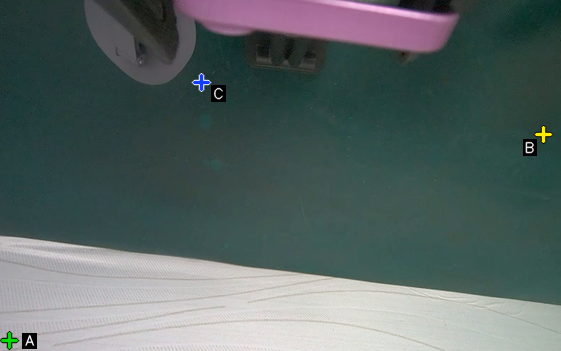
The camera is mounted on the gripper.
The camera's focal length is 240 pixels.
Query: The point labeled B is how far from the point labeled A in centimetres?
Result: That's roughly 57.0 centimeters.
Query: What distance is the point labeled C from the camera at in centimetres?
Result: About 22.8 centimeters from the camera.
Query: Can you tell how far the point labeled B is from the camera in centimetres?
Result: 24.8 centimeters or so.
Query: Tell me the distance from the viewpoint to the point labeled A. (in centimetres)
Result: That's 22.8 centimeters.
